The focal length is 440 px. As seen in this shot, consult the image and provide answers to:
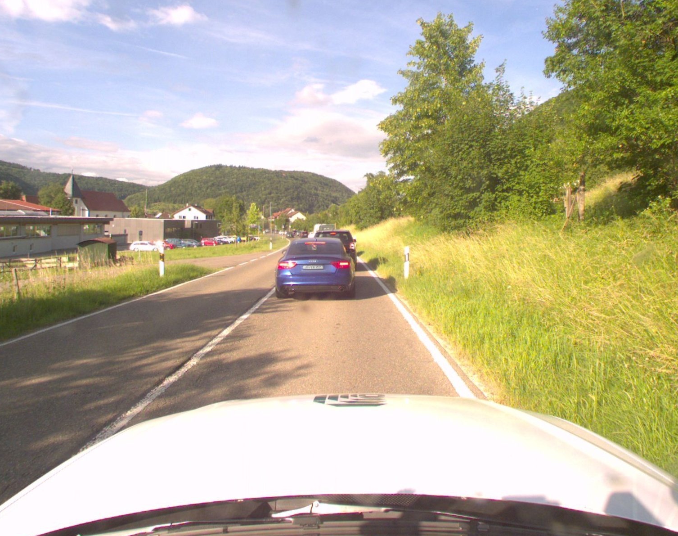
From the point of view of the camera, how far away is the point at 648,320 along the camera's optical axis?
490cm

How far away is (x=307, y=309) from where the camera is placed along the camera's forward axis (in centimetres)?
869

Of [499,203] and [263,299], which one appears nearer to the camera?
[263,299]

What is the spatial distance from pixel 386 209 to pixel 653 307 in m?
55.1

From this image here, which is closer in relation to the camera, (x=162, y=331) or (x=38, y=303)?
(x=162, y=331)

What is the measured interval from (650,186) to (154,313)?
36.0 ft

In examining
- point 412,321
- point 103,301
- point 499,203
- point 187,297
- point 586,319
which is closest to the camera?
point 586,319

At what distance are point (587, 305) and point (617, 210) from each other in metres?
7.54

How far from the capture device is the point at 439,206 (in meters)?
22.0

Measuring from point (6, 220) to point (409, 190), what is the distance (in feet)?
169

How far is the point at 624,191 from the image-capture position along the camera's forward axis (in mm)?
10373

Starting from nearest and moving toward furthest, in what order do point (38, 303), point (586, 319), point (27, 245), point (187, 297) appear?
point (586, 319) → point (38, 303) → point (187, 297) → point (27, 245)

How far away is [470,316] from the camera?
6.80 meters

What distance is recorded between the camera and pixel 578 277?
26.6 ft

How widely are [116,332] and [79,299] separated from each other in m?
2.93

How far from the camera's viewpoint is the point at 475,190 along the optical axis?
20873 mm

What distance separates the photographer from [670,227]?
795cm

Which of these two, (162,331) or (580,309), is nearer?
(580,309)

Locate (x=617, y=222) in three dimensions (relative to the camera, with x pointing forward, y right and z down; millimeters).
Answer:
(9592, 6197, -999)

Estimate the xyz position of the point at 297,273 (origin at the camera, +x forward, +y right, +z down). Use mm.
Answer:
(9286, -871, 98)

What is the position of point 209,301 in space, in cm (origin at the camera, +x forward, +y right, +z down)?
(974, -285, 70)

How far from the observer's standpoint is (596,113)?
8537mm

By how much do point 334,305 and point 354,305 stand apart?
416 millimetres
